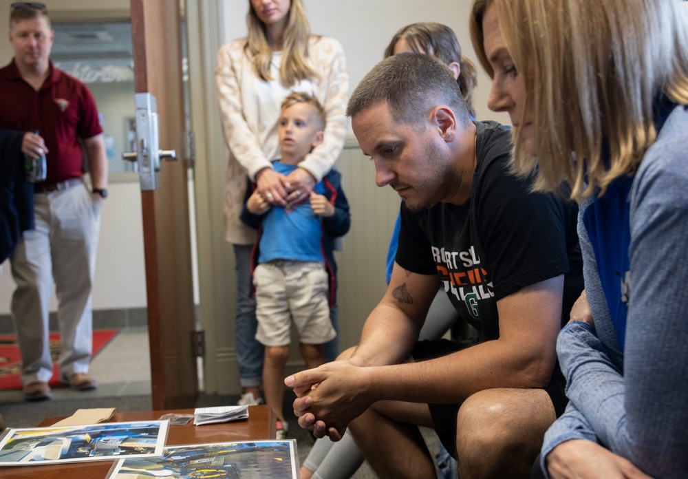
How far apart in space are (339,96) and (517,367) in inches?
53.8

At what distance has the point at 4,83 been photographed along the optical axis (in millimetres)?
2697

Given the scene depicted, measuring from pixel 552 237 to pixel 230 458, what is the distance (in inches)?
24.8

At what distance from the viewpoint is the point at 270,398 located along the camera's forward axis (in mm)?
2172

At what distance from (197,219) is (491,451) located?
5.83ft

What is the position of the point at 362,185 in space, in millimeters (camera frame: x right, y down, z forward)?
(74, -211, 2566)

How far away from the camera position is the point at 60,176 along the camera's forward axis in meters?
2.73

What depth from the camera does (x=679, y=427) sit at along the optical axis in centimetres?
69

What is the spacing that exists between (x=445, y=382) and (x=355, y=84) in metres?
1.63

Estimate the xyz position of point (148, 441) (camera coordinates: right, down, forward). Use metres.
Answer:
(-0.34, 0.35, 1.14)

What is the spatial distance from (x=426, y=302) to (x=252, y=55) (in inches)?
47.6

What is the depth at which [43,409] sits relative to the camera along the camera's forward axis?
2.53 metres

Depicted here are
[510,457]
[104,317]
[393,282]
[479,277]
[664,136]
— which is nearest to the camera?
[664,136]

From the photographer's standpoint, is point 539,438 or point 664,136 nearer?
point 664,136

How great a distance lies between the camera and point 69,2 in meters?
3.74

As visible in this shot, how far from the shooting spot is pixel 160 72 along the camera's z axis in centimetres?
195

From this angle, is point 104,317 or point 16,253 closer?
point 16,253

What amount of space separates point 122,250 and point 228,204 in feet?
6.63

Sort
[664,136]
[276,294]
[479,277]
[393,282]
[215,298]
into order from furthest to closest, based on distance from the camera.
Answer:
[215,298] → [276,294] → [393,282] → [479,277] → [664,136]

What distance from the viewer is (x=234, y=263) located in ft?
8.37

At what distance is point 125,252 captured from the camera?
408 centimetres

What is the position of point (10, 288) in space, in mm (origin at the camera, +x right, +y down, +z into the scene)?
(-2027, 299, 3986)

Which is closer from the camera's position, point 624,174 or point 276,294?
point 624,174
